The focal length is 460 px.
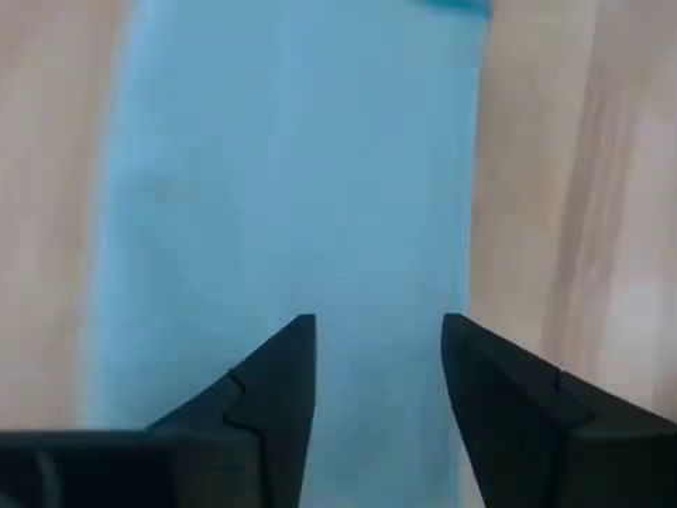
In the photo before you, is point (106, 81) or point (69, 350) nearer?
point (69, 350)

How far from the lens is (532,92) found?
185 millimetres

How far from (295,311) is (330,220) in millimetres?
32

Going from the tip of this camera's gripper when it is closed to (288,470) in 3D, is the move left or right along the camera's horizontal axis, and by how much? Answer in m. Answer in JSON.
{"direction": "left", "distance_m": 0.018}

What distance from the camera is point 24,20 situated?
0.141 meters

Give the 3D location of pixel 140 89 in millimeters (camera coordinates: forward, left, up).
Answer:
(144, 63, 52)

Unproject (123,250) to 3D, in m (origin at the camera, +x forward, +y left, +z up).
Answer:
(0.130, 0.061, 0.001)

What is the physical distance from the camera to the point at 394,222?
153 millimetres

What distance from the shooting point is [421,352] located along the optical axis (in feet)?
0.470

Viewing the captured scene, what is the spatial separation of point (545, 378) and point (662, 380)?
12.7 cm

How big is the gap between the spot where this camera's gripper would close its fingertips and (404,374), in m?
0.036

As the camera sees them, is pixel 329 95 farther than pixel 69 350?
Yes

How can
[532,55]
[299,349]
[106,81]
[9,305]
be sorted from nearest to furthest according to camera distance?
[299,349] < [9,305] < [106,81] < [532,55]

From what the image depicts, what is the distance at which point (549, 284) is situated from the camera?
6.37 inches

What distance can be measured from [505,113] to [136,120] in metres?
0.134

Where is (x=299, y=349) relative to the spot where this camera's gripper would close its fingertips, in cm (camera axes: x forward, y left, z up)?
(-2.5, 1.7, 0.2)

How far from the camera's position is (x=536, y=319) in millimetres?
157

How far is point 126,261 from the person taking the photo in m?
0.129

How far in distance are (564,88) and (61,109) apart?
7.39 inches

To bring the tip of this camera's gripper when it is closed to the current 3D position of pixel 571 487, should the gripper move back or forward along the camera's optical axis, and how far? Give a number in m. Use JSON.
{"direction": "back", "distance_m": 0.052}

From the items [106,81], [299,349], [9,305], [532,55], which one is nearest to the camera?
[299,349]

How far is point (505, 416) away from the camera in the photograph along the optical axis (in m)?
0.074

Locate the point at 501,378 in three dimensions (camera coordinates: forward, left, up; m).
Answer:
(0.075, -0.027, -0.021)

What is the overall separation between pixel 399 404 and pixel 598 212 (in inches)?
4.35

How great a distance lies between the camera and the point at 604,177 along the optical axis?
182 millimetres

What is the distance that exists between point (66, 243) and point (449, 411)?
122 mm

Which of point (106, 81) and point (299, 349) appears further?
point (106, 81)
